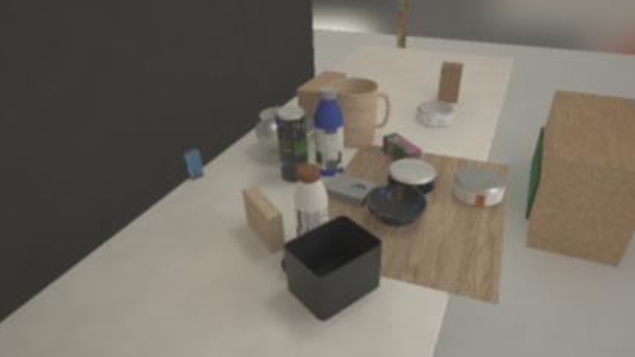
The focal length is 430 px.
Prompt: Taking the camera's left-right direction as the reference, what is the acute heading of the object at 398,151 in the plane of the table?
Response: 64°

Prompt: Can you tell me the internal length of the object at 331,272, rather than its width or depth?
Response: 101 millimetres

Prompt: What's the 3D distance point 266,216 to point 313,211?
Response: 70 millimetres

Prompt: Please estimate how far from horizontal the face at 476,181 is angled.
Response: 2°

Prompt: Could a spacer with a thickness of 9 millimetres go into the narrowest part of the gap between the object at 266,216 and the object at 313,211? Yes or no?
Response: Yes

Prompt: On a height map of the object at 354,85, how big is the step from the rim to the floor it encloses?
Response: 116 millimetres

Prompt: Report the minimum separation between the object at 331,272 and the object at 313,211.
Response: 20 millimetres

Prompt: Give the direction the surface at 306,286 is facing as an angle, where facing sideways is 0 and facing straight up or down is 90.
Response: 0°

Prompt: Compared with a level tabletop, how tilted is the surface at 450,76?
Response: 90°

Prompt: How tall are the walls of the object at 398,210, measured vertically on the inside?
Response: 28 millimetres

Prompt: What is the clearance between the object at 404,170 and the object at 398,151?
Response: 12 millimetres

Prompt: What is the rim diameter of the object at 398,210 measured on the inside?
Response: 93 millimetres

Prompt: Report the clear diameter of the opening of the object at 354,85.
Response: 96 millimetres

